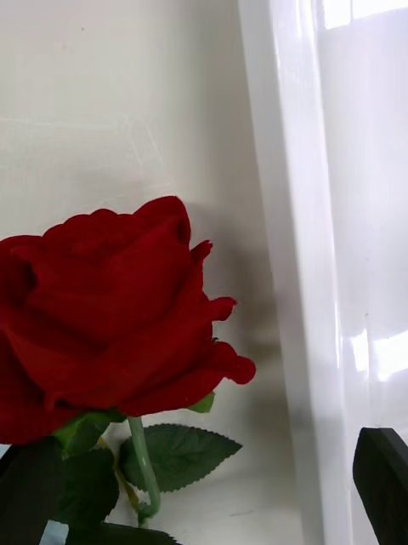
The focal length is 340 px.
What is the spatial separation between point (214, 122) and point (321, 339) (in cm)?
9.0

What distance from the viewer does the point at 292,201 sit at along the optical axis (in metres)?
0.099

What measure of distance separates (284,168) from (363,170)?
46 millimetres

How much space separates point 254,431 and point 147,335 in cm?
10.2

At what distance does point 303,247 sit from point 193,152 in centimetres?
6.2

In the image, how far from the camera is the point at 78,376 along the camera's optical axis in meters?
0.089

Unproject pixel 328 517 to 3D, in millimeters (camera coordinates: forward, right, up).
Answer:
(128, 50, -94)

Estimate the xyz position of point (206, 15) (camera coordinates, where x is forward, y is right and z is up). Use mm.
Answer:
(122, 2, 95)

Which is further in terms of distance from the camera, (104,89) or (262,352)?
(262,352)

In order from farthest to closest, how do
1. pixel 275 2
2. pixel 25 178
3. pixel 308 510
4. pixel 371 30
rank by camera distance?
pixel 308 510, pixel 25 178, pixel 371 30, pixel 275 2

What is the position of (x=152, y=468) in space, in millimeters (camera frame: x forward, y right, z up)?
(159, -23, -94)

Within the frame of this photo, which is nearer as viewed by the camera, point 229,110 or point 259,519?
point 229,110

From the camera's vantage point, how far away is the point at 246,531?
18.1cm

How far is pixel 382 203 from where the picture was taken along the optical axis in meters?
0.127

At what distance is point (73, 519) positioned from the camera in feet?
0.466

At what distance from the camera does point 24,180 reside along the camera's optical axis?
13.6 centimetres

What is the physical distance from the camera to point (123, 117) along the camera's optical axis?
0.130m

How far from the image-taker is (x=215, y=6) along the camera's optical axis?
0.397 feet

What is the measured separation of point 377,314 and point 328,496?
0.073 m

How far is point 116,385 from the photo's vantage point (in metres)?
0.092

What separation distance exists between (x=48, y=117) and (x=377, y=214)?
5.28 inches

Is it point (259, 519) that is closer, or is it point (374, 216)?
point (374, 216)

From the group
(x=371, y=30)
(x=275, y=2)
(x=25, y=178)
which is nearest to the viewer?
(x=275, y=2)
